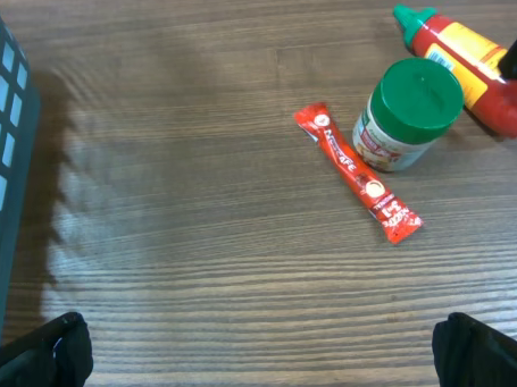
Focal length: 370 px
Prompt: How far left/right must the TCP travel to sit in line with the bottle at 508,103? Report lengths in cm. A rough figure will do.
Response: right 22

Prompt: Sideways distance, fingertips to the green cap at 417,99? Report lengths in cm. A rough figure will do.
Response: right 12

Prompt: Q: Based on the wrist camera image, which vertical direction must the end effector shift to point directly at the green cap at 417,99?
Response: up

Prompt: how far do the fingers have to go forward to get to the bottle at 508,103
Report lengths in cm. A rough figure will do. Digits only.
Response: 27

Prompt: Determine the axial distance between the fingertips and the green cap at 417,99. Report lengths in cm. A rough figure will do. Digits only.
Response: 22

